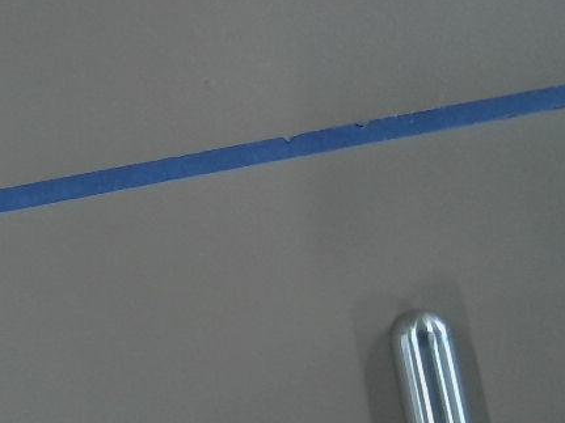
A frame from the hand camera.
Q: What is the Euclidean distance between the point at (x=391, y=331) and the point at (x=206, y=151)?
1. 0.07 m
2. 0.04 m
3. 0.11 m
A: 3
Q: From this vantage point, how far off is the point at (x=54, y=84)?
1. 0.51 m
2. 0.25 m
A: 2
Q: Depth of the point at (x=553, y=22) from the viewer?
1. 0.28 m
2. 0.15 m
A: 1
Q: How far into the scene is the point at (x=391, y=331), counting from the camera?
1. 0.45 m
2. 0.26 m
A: 2
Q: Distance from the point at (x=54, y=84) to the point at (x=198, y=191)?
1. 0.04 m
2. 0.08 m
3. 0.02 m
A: 2
